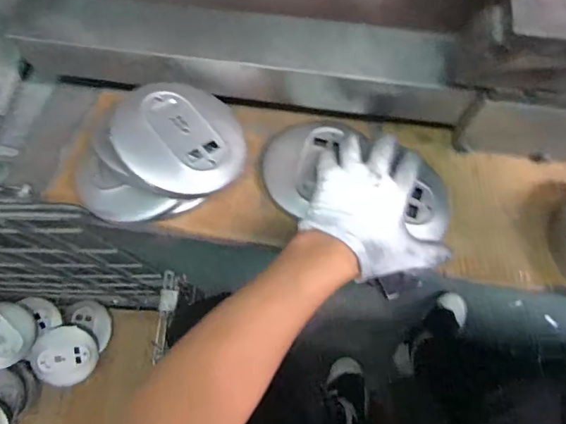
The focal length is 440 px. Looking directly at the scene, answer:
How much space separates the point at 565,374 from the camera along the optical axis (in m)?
0.76

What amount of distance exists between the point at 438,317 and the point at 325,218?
840 millimetres

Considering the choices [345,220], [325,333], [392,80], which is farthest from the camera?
[325,333]

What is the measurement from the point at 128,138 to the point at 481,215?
374 millimetres

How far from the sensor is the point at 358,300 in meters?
1.15

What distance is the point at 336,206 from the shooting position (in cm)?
40.8

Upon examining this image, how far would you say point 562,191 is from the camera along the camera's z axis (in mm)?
487

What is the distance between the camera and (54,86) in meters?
0.58

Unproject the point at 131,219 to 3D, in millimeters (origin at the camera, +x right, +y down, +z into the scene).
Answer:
(-158, 6, 462)

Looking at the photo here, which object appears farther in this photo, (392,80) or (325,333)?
(325,333)

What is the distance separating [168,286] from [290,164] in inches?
13.94

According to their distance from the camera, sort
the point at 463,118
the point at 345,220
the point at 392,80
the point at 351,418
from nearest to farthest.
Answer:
1. the point at 345,220
2. the point at 392,80
3. the point at 463,118
4. the point at 351,418

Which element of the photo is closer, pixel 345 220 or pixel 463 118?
pixel 345 220

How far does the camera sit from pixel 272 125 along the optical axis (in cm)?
53.8

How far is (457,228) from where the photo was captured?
1.536 ft

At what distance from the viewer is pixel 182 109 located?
44.6 cm

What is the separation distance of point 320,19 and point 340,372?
0.72m

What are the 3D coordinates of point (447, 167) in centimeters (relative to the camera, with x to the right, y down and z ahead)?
(19.7, -5.3, 51.3)

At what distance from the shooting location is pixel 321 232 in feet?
1.26

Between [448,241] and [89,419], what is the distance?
90.0cm

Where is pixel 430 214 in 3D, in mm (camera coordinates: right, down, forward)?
(154, 1, 454)

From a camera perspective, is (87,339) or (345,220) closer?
(345,220)

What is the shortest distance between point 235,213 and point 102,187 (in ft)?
0.47
